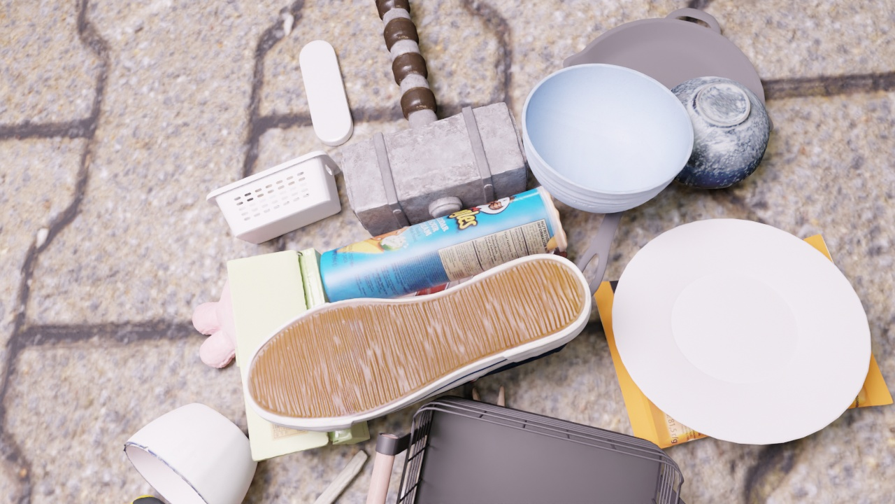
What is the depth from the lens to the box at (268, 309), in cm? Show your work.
Edge pixels: (274, 252), (311, 448)
Physical size parallel to the image plane ≈ 18.6 cm
Size in the image = √((311 - 274)² + (448 - 252)²) = 199 px
Focal length ≈ 640 px
Distance from the camera = focal length × physical size / size in the image = 640 × 18.6 / 199 = 59.8 cm
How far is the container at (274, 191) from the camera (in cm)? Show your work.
Edge pixels: (223, 217), (339, 172)
Physical size parallel to the image plane ≈ 12.9 cm
Size in the image = √((339 - 223)² + (217 - 172)²) = 124 px
Distance from the camera = focal length × physical size / size in the image = 640 × 12.9 / 124 = 66.6 cm
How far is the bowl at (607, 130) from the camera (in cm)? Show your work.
Edge pixels: (522, 136), (694, 136)
Physical size parallel to the image plane ≈ 15.7 cm
Size in the image = 694 - 522 = 172 px
Distance from the camera = focal length × physical size / size in the image = 640 × 15.7 / 172 = 58.4 cm
